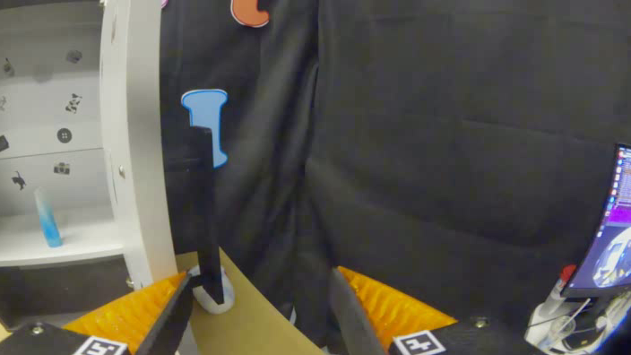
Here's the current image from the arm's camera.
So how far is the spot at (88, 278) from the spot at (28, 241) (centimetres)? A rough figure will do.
The actual distance between the spot at (88, 278) and the spot at (28, 241) is close to 24 cm.
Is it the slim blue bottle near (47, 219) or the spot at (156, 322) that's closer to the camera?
Depth-wise, of the slim blue bottle near (47, 219) and the spot at (156, 322), the nearer is the spot at (156, 322).
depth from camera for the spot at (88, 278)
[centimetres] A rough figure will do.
From where the picture was taken, the spot at (88, 278) is about 53 cm away.
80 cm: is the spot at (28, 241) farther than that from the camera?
No.
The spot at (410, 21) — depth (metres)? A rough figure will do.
The spot at (410, 21) sits 0.74 m from the camera.
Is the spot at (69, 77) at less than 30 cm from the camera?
No.
